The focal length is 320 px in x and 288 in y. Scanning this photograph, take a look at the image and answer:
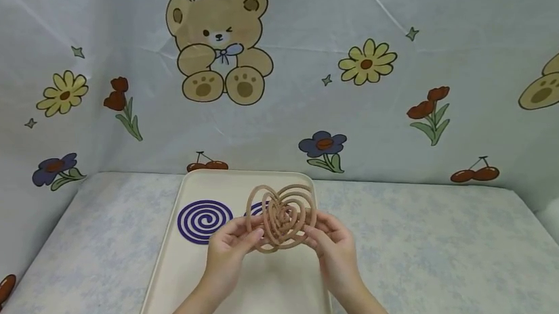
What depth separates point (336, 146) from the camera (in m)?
0.696

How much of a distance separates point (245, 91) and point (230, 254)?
33.8 centimetres

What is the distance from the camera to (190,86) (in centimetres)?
58.2

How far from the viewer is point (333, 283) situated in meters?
0.428

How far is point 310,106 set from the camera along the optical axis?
2.009 ft

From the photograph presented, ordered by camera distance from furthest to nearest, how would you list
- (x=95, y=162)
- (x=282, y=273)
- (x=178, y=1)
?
1. (x=95, y=162)
2. (x=282, y=273)
3. (x=178, y=1)

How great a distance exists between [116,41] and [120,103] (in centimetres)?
13.6

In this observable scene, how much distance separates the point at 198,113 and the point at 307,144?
0.784ft

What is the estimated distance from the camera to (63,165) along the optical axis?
598mm

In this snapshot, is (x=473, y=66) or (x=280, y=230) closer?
(x=280, y=230)

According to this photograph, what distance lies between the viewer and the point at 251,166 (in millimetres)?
743

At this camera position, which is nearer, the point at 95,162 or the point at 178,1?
the point at 178,1

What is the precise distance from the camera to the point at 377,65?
1.796 feet

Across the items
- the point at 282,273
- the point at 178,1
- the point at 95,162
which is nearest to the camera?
the point at 178,1

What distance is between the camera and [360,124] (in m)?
0.651

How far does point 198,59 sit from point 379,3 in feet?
0.954

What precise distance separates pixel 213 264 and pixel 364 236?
1.130ft

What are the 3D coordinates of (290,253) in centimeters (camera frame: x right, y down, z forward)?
(2.0, 20.1, 59.1)

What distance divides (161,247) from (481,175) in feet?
2.395

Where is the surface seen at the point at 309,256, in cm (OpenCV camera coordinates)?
(5.6, 20.7, 59.0)

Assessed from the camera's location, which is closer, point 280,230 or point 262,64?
point 280,230

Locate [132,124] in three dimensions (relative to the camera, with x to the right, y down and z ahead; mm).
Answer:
(-303, -76, 636)

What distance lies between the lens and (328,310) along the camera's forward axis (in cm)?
51.0
